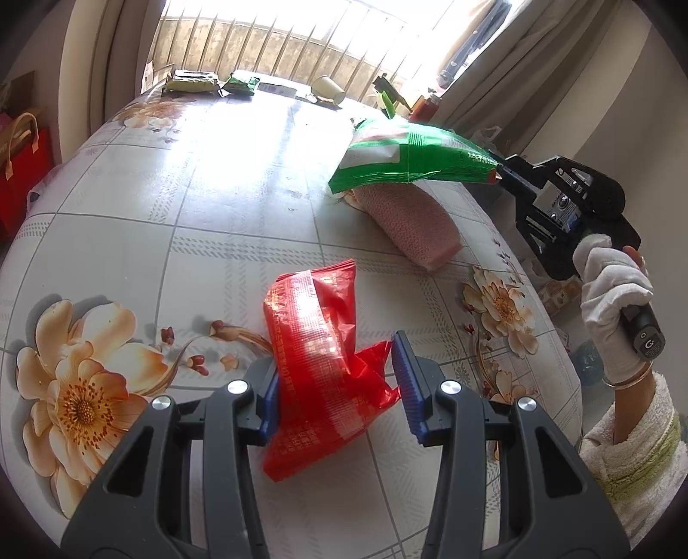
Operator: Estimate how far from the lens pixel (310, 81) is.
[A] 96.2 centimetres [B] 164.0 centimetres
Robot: B
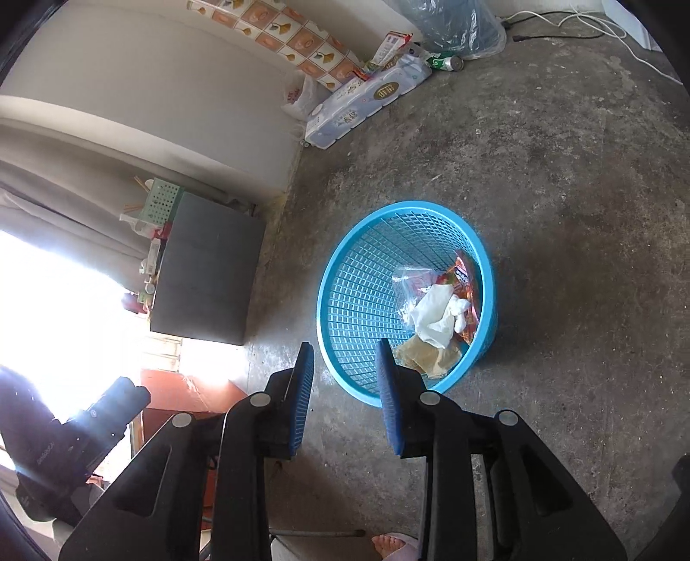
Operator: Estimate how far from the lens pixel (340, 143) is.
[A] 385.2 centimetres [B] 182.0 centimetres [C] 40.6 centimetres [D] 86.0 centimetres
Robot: D
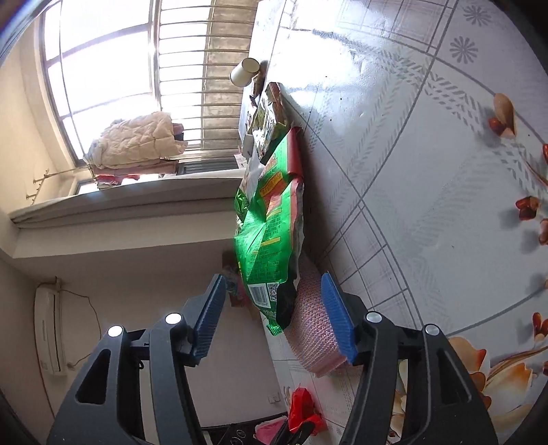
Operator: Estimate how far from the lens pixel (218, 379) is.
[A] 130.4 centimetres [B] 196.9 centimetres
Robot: A
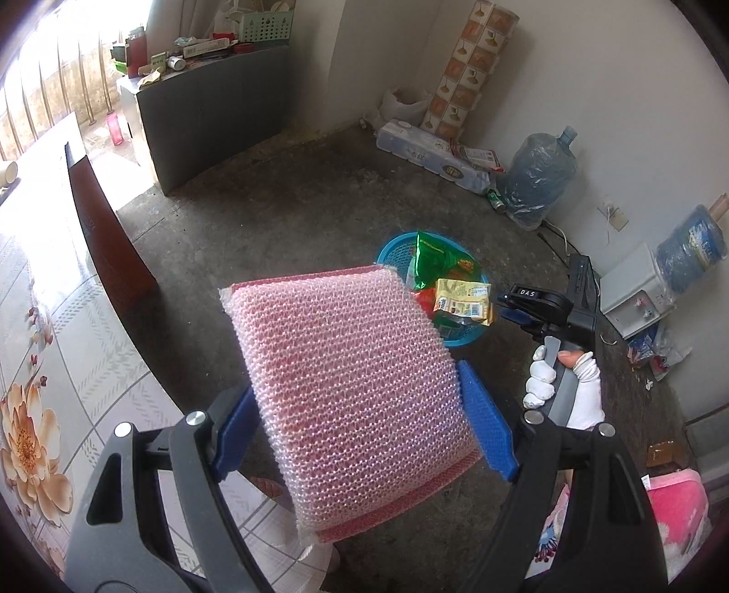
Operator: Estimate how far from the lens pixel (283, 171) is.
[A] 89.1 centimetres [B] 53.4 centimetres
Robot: A
